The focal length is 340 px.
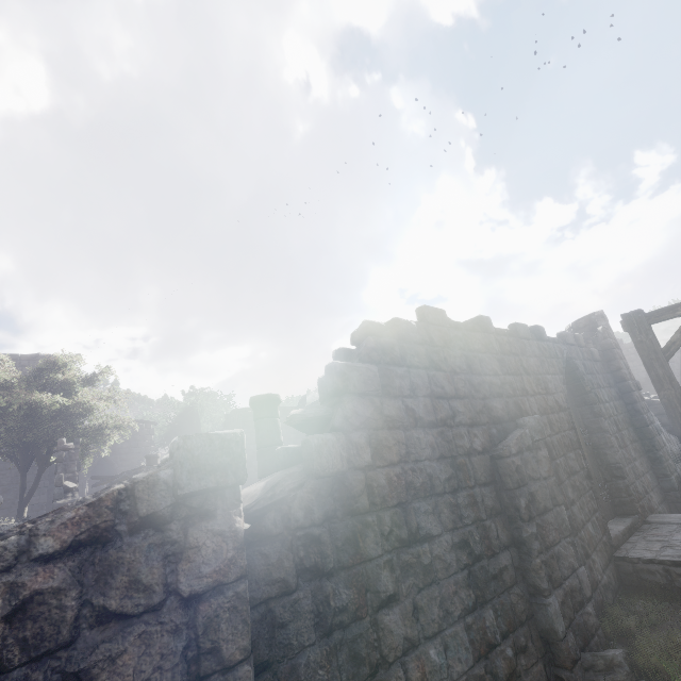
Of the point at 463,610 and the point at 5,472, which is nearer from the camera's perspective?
the point at 463,610

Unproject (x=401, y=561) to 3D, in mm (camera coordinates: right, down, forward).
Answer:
(637, 2297, 3543)

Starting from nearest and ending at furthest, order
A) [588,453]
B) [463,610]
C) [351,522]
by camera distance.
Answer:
[351,522] → [463,610] → [588,453]

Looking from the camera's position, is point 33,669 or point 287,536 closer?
point 33,669

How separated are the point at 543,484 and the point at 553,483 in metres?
0.36

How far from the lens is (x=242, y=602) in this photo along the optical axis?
7.34 ft

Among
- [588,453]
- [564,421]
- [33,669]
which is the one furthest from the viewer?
[588,453]

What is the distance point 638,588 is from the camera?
6523 mm

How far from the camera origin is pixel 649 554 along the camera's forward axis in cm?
660

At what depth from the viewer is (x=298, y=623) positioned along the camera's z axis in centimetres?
272

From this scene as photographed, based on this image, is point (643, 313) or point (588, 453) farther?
point (588, 453)

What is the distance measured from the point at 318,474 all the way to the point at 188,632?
1.48 metres

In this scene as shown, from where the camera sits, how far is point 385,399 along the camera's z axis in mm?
4254

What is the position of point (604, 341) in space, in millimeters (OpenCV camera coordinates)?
(8773, 18, 11297)

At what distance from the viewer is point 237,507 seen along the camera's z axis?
8.01 ft

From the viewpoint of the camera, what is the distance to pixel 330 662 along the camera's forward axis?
276 cm

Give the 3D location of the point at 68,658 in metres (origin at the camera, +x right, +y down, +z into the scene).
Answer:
(-1.38, 1.61, 1.73)

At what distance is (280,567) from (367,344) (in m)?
2.62

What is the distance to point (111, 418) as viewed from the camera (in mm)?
16203

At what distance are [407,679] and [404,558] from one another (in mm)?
939

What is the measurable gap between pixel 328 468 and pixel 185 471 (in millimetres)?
1428

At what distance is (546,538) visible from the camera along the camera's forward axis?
193 inches

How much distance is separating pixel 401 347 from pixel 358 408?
1.34 m
